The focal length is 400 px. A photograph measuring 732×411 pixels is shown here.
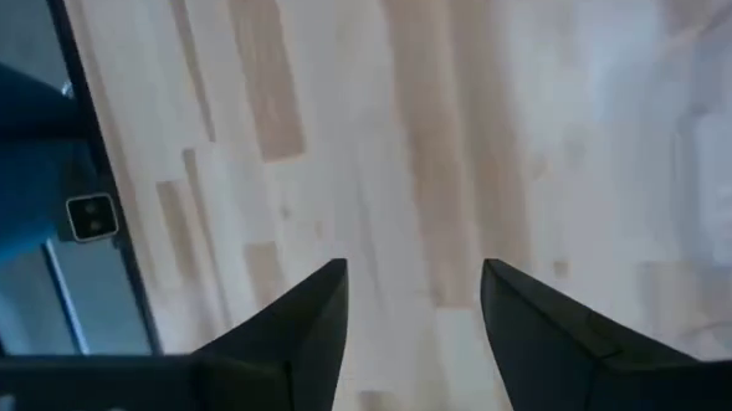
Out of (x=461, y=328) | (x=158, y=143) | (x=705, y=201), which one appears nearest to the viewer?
(x=705, y=201)

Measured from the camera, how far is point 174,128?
1.276 feet

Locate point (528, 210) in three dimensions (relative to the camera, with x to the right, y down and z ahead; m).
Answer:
(0.121, 0.004, 0.293)

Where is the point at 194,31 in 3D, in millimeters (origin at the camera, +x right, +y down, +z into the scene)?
(-152, -155, 361)

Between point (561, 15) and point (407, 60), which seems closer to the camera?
point (561, 15)

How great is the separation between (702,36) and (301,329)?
306mm

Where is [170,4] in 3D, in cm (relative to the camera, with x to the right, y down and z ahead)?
(-17.4, -18.0, 36.4)

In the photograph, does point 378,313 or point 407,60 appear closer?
point 407,60

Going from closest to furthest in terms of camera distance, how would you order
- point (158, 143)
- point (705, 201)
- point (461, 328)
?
1. point (705, 201)
2. point (461, 328)
3. point (158, 143)

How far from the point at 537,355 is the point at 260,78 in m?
0.331

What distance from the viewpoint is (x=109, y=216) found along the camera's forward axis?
1.365 feet

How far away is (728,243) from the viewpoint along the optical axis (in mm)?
252

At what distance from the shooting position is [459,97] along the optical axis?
296 mm

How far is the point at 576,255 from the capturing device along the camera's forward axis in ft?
0.940

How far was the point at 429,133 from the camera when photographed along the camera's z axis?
308mm

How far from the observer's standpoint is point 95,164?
1.390 ft

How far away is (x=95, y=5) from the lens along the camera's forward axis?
392 millimetres

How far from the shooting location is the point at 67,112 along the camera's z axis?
0.425 metres

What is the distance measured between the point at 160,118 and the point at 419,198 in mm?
262

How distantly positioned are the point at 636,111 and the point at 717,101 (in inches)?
1.76

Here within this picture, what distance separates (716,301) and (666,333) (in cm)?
3.8

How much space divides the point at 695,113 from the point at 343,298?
0.277m
